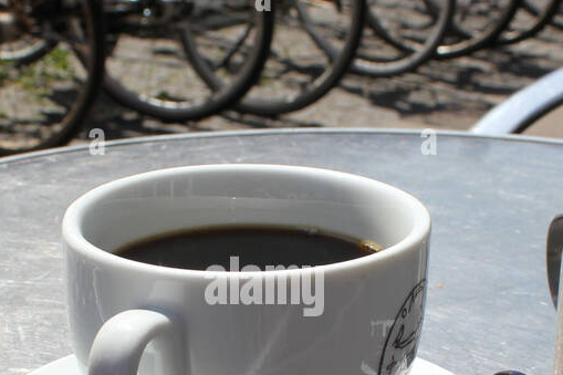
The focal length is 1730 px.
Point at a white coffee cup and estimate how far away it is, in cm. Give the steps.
Location: (244, 327)
Opposite edges: (72, 334), (423, 313)
Apparent span = √((423 - 72)² + (334 - 313)²) = 352 px
Real span ≈ 9.4 cm
Distance from the camera = focal length · real span / apparent span = 1730 · 9.4 / 352 = 46.2 cm
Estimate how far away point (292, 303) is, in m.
0.451
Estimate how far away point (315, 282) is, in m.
0.451
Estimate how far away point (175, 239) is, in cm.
51.7
